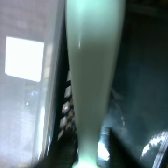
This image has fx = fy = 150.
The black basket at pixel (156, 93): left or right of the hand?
Right

